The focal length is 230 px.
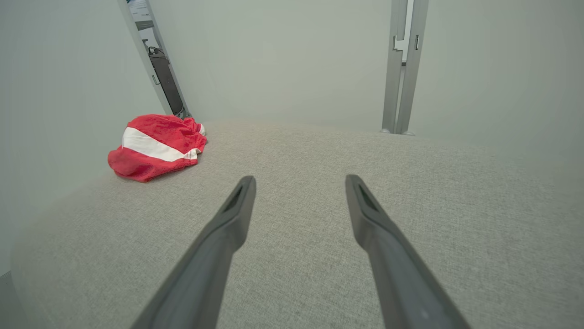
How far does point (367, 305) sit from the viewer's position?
17.3cm

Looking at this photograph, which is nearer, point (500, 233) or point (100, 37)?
point (500, 233)

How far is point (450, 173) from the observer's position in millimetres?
285

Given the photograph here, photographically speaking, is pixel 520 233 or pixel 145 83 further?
pixel 145 83

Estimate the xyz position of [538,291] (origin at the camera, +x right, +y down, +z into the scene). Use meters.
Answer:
(0.188, 0.098, 0.159)

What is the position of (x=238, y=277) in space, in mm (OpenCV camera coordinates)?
(-49, 108, 211)

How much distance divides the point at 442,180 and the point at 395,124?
0.46 meters

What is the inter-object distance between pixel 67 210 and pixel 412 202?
0.52 meters

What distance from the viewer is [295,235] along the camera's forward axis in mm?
237

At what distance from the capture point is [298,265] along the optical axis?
0.21 metres

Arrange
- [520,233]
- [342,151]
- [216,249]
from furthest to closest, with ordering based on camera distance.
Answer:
[342,151] → [520,233] → [216,249]

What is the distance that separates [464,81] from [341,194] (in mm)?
519

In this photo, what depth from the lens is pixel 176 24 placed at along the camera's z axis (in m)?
0.91

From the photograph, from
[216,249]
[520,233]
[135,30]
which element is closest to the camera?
[216,249]

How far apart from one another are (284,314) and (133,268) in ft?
0.59

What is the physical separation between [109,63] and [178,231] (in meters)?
0.77

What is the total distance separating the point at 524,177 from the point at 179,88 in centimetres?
126.2

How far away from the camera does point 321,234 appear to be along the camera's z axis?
0.23 metres

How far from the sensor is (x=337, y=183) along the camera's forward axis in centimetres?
29.5

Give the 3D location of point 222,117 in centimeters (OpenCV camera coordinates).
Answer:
(-32.4, -21.3, 106.0)

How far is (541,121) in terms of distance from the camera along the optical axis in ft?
1.66

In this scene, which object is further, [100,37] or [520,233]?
[100,37]

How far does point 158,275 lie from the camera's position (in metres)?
0.23
